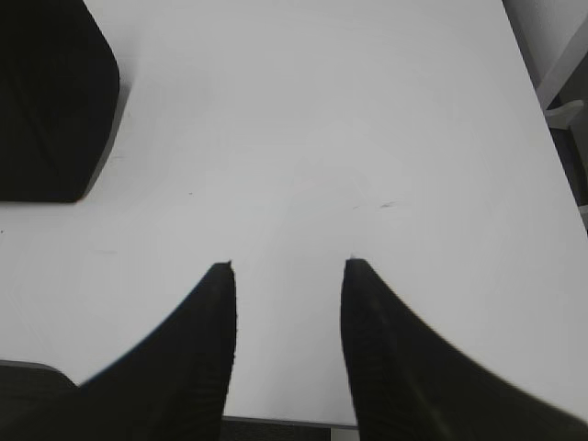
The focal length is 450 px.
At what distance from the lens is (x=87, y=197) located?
40.8 centimetres

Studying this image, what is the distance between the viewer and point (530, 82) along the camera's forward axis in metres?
0.481

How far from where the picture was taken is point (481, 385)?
0.067m

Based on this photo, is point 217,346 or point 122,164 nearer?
point 217,346

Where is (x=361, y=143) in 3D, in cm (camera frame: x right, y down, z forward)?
(6.4, -5.9, 44.0)

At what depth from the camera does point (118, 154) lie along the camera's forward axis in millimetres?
429

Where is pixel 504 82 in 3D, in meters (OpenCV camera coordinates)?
(0.220, -0.128, 0.480)

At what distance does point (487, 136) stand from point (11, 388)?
45.8 centimetres

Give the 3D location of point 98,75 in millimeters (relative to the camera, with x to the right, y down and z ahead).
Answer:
(-187, -121, 430)

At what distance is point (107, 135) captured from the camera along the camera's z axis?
0.439 meters

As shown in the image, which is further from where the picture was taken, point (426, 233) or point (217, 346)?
point (426, 233)

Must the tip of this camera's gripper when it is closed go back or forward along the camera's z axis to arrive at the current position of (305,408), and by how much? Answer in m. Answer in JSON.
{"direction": "forward", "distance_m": 0.206}

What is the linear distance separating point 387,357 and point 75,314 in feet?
1.127

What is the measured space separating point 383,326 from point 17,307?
14.45 inches

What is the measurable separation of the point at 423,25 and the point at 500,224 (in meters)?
0.256

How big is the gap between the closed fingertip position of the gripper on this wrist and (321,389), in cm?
24.0

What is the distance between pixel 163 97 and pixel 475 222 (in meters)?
0.324

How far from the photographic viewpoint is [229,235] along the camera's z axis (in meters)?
0.392

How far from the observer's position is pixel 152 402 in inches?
2.46

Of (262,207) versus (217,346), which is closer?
(217,346)

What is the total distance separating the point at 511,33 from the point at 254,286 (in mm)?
408

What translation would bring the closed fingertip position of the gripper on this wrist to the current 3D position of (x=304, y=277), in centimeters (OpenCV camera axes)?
(0.8, 3.6, 25.4)

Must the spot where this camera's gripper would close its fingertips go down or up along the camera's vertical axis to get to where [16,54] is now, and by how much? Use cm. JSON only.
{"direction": "up", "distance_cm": 13.1}

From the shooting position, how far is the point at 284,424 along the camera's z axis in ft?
1.057

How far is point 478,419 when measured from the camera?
58 millimetres
